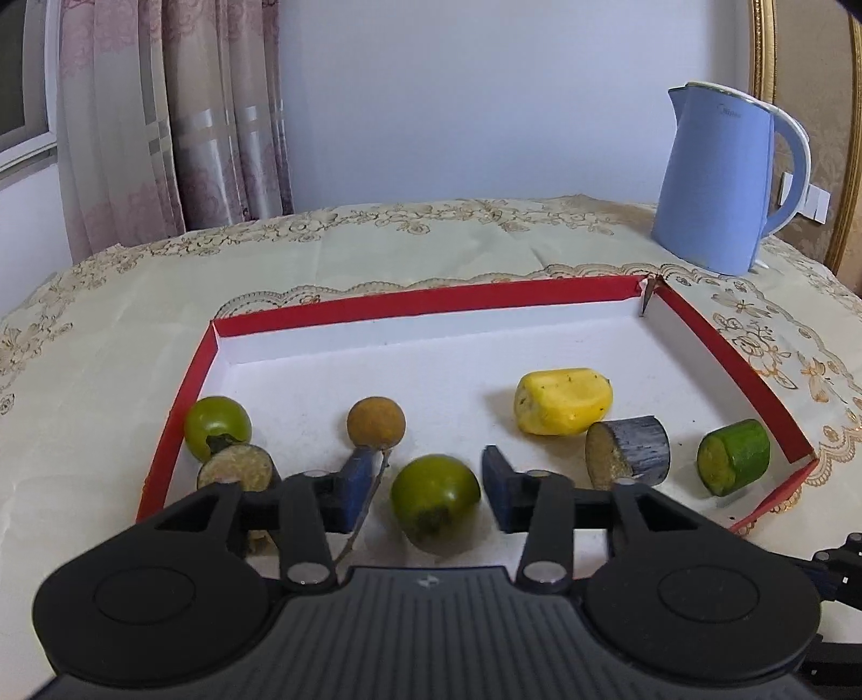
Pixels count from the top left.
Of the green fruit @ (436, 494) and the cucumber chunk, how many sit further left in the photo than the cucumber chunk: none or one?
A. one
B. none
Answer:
A.
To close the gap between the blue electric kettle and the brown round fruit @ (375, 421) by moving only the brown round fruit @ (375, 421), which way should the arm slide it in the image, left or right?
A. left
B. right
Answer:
B.
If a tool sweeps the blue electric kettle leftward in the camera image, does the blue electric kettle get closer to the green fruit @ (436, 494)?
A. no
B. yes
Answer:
B.
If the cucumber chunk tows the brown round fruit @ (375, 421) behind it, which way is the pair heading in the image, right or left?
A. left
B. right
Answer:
B.
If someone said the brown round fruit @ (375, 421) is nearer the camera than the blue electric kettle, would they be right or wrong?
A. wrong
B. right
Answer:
B.
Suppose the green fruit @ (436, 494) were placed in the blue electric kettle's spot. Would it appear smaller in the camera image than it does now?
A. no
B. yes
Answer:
B.
